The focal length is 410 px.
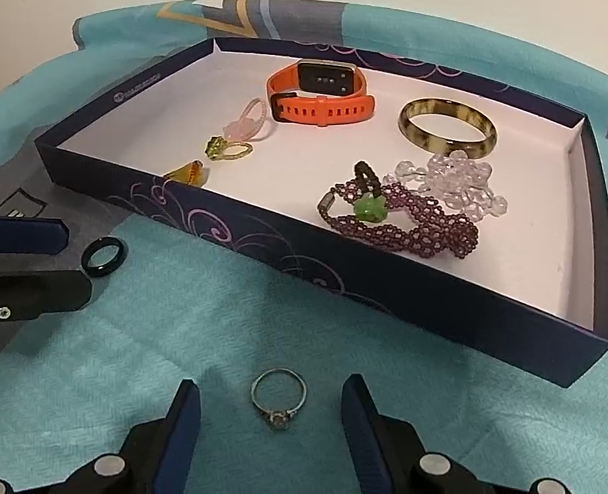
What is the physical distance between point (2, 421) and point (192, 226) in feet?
0.38

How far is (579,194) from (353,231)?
0.443 ft

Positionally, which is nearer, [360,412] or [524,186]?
[360,412]

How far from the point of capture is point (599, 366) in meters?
0.12

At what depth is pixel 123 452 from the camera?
7.7cm

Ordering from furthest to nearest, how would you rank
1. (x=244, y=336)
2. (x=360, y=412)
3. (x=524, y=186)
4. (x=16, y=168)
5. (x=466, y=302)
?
(x=16, y=168)
(x=524, y=186)
(x=244, y=336)
(x=466, y=302)
(x=360, y=412)

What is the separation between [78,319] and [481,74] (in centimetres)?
34.0

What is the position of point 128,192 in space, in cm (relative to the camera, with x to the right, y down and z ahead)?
(-8.3, -2.8, 18.1)

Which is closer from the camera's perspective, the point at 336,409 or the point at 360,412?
the point at 360,412

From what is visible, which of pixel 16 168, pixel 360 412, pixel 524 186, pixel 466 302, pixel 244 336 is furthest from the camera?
pixel 16 168

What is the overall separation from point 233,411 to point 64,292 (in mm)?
82

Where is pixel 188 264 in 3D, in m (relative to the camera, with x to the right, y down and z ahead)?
(-0.049, 0.007, 0.167)

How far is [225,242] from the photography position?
0.547ft

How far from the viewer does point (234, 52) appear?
12.31 inches

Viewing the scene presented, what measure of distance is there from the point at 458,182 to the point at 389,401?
11.2 cm

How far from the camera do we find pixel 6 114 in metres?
0.33

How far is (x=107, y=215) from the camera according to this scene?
0.636 feet

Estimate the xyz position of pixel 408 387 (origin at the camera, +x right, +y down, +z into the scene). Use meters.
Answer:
(0.035, 0.045, 0.125)

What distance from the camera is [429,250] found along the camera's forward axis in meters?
0.16

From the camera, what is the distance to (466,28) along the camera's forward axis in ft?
0.96

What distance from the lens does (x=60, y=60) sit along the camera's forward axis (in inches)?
17.64

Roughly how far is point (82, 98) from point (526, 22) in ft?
1.30

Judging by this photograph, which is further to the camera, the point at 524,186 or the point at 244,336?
the point at 524,186
